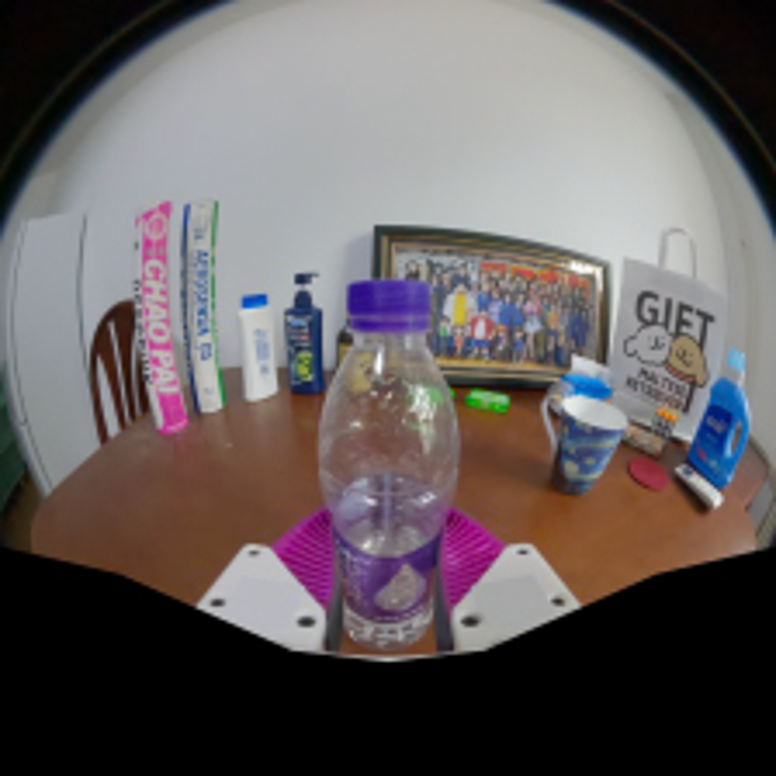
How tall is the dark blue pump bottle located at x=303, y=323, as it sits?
17.9 cm
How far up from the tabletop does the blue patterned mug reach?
10.7 cm
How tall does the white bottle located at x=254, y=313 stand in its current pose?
18.9 cm
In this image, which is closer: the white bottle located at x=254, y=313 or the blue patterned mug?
the blue patterned mug
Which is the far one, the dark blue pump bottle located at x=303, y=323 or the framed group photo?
the framed group photo
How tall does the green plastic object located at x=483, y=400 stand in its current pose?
2.3 cm
